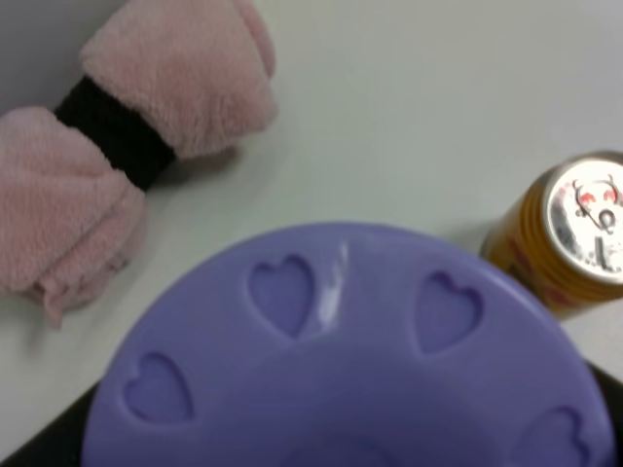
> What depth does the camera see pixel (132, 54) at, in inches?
11.1 inches or so.
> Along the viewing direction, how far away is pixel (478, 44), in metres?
Its depth is about 0.371 metres.
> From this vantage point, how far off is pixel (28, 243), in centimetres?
The camera is 26.0 centimetres from pixel (28, 243).
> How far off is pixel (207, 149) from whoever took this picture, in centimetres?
It's about 30.4 centimetres away.
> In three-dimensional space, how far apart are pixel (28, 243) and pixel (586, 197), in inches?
Around 9.5 inches.
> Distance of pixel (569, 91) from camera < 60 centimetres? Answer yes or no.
yes
